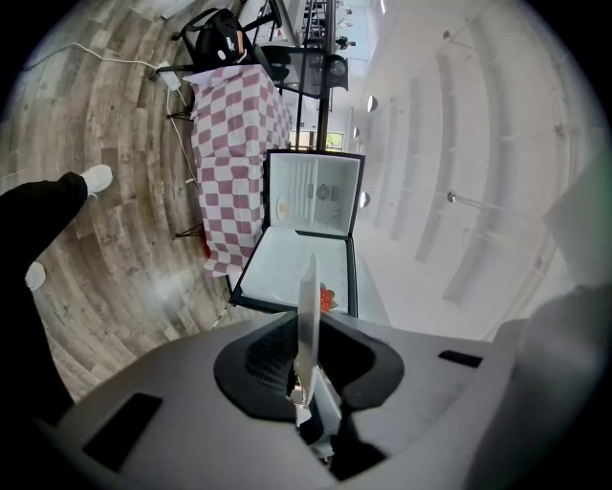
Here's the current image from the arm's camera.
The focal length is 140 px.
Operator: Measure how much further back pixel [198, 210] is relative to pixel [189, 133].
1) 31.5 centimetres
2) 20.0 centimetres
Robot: 1) 31.5 centimetres
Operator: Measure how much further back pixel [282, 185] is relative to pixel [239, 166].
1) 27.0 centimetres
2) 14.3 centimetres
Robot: 1) 27.0 centimetres
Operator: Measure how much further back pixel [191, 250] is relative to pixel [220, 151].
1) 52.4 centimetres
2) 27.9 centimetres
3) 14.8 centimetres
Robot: 1) 52.4 centimetres
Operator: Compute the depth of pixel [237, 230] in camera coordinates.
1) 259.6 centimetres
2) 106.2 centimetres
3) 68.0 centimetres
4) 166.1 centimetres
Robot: 3) 68.0 centimetres
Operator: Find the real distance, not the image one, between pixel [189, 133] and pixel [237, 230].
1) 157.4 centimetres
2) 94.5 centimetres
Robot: 2) 94.5 centimetres
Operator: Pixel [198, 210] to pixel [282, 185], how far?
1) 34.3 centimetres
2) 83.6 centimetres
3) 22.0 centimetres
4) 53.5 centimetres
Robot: 2) 83.6 centimetres
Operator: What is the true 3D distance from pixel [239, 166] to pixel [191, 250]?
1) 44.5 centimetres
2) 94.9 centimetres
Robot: 2) 94.9 centimetres
